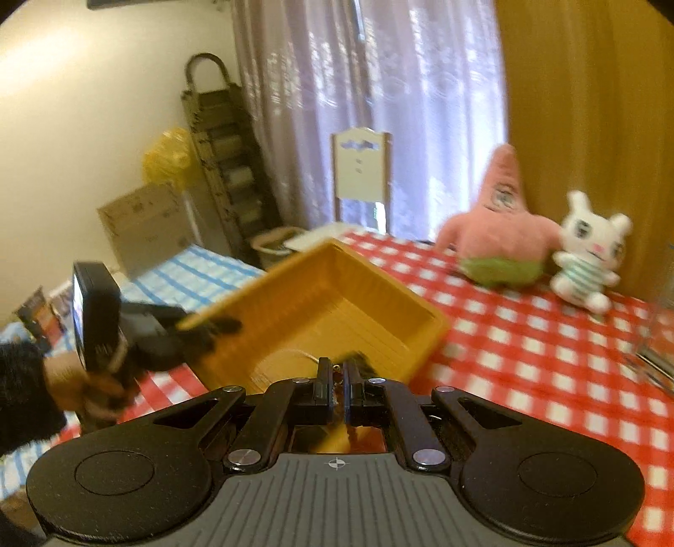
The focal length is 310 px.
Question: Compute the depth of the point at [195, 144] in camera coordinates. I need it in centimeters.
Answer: 170.8 centimeters.

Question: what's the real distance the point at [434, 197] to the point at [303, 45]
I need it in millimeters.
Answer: 1126 millimeters.

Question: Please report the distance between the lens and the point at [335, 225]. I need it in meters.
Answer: 1.732 meters.

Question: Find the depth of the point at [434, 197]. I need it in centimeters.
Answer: 141.4 centimeters.

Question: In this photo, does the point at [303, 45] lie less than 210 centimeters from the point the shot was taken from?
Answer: Yes.

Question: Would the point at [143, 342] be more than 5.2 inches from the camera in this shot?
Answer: Yes.

